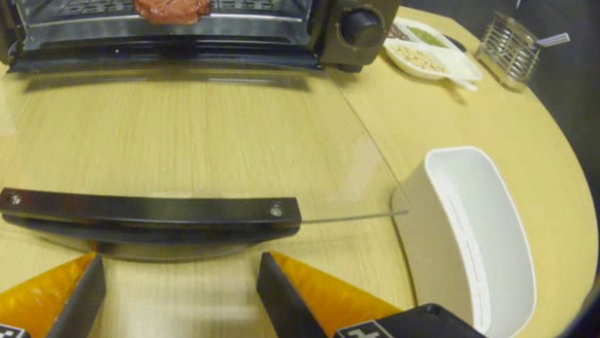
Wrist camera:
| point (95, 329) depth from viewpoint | 4.1 in |
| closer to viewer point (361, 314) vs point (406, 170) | point (361, 314) |
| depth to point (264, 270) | 5.5 in |
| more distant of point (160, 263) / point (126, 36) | point (126, 36) |
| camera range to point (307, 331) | 3.7 in |
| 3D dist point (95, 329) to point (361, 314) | 4.6 in |
